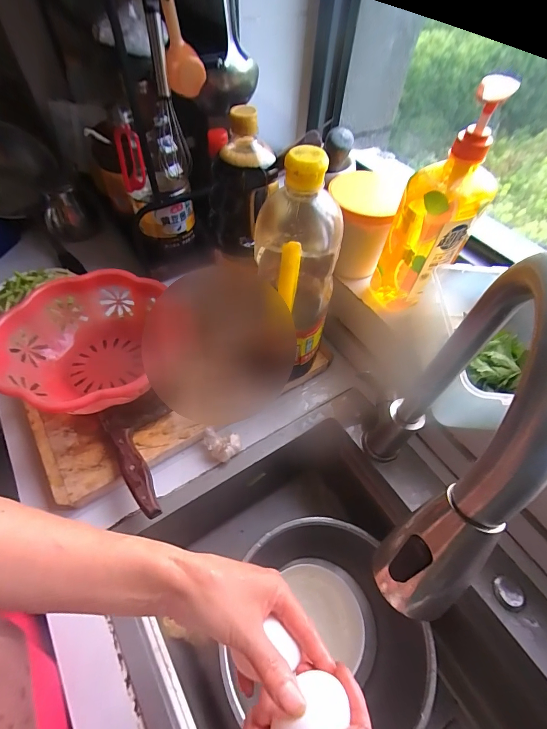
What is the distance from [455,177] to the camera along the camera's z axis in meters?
0.422

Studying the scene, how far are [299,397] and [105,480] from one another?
0.314 m

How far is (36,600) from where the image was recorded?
249mm

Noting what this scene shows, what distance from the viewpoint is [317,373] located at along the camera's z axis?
61.4cm

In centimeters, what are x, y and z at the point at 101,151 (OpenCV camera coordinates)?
(-32.6, -40.2, 65.0)

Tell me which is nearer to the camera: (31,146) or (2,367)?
(2,367)

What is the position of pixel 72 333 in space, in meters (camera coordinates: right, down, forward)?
(-0.339, -0.052, 0.573)

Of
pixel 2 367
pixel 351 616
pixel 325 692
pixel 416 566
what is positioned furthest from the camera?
pixel 351 616

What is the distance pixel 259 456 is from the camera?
510 mm

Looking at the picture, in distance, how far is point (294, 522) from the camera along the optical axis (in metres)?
0.553

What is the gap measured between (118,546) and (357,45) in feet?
2.930

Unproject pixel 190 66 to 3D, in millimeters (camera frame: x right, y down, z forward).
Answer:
(-118, -423, 494)

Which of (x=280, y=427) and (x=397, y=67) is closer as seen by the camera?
(x=280, y=427)

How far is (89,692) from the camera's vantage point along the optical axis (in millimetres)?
353

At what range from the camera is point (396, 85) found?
808mm

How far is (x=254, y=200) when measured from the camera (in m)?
0.516

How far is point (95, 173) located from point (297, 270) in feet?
1.906

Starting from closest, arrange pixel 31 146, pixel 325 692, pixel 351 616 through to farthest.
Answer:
pixel 325 692 < pixel 351 616 < pixel 31 146

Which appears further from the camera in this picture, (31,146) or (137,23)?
(31,146)

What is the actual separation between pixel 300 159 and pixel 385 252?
206 millimetres

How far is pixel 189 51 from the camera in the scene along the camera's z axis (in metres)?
0.495

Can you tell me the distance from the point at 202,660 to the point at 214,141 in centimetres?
87.5

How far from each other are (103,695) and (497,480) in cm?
44.8
